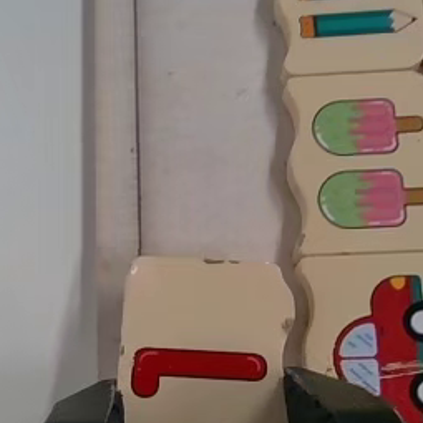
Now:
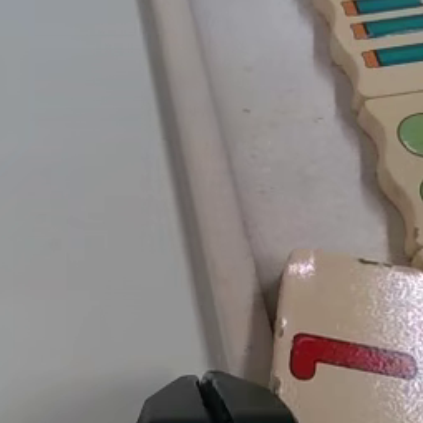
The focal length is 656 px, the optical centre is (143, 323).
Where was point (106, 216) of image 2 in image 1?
[9, 181]
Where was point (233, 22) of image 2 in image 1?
out of view
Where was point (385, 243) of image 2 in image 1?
[277, 242]
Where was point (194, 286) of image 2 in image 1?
[80, 267]
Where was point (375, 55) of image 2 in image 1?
[314, 22]
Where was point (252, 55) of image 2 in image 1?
[187, 5]
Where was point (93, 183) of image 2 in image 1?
[1, 143]
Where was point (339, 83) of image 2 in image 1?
[273, 49]
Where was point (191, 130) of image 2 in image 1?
[106, 92]
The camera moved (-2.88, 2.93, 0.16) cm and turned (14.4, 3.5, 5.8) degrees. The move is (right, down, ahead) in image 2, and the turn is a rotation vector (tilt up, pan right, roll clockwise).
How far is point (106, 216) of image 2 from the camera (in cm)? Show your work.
In image 1: (9, 181)
Lens distortion: small
Corrected for the turn = (9, 181) rotated by (-14.4, -3.5, -5.8) degrees = (-36, 363)
Shift in y = 363 − 216 = 147 px
Pixels from centre = 363 − 323 = 40 px
Depth = (focal length × move down − pixels from centre × move ahead) / shift = (656 × 2.93 − 40 × 0.16) / 147 = (1922.08 − 6.4) / 147 = 1915.68 / 147 = 13.0 cm
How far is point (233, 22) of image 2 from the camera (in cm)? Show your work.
In image 1: out of view, so can't triangulate
Depth by eye ≈ 15.0 cm
